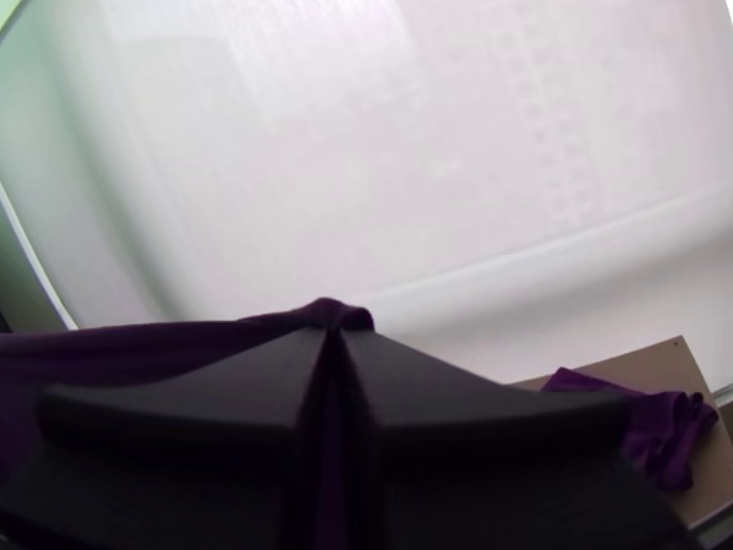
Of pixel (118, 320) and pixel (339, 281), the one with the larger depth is pixel (118, 320).
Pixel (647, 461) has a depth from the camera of 17.1 inches.
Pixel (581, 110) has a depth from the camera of 23.3 inches.
